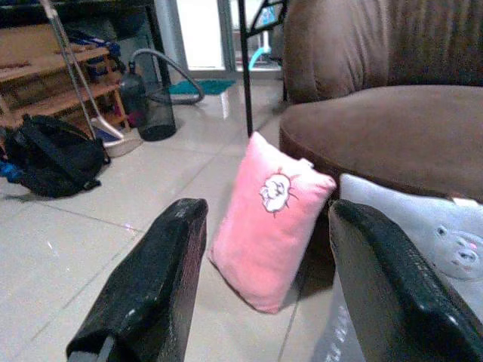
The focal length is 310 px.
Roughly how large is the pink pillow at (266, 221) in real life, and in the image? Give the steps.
True span ≈ 33.0 cm
Edges: (236, 289), (294, 159)
Span in pixels = √((294 − 236)² + (289 − 159)²) = 142 px
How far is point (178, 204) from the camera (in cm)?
9.1
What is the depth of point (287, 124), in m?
0.749
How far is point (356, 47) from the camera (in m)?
0.817
